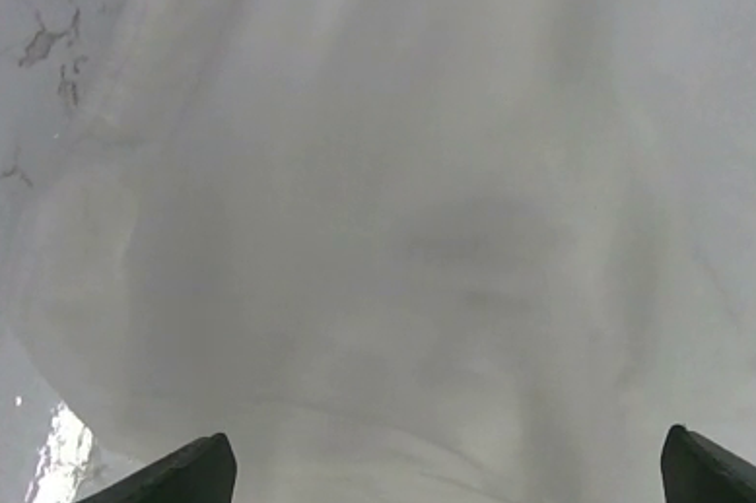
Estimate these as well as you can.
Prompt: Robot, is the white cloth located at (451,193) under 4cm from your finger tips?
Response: no

